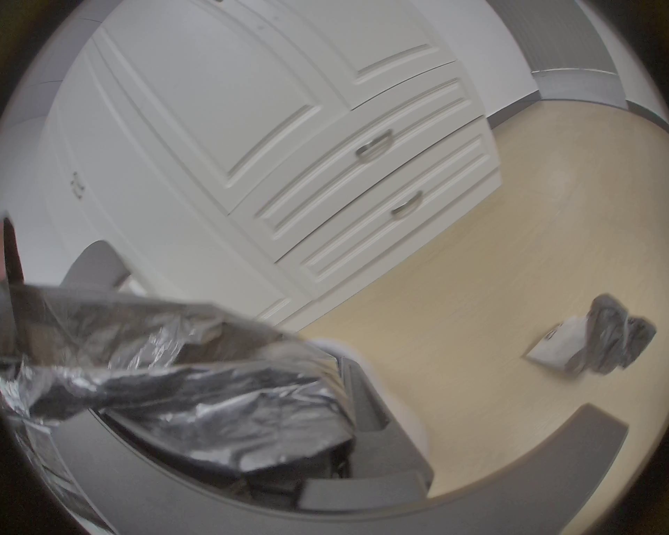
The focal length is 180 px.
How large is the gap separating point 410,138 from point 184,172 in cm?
58.5

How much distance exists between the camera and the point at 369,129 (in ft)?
1.195

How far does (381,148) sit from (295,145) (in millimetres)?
208

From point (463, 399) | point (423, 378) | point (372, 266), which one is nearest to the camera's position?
point (463, 399)

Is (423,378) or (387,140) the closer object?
(423,378)

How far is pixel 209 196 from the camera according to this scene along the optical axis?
0.390 m

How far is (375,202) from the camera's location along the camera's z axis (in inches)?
18.09

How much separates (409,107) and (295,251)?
487 millimetres

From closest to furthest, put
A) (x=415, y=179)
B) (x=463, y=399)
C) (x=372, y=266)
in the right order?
(x=463, y=399)
(x=415, y=179)
(x=372, y=266)

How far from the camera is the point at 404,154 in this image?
0.398 meters

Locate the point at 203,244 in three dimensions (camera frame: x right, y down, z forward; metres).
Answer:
(-0.378, -0.067, 0.447)

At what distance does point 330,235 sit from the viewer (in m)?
0.490

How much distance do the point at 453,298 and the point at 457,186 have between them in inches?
13.57

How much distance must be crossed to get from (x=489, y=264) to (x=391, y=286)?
27.9cm

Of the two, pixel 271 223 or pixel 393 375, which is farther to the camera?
pixel 271 223

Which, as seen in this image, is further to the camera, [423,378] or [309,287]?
[309,287]

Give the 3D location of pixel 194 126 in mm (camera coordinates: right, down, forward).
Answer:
(-343, -346, 297)

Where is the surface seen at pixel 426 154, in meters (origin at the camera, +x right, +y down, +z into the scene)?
(0.246, -0.304, 0.405)

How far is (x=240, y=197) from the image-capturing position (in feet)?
1.334

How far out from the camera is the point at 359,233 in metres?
0.497

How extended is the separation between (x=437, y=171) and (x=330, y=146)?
0.305 metres

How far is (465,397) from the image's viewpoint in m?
0.224

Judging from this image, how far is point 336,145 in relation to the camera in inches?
14.79
